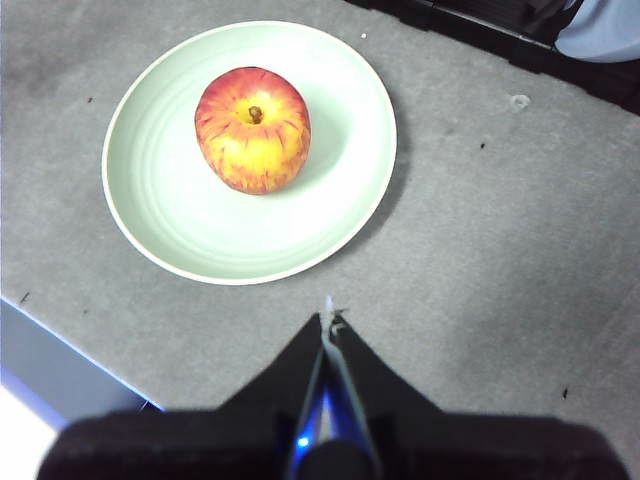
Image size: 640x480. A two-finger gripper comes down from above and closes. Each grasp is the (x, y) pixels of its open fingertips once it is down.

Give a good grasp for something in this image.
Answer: [[190, 166], [325, 114]]

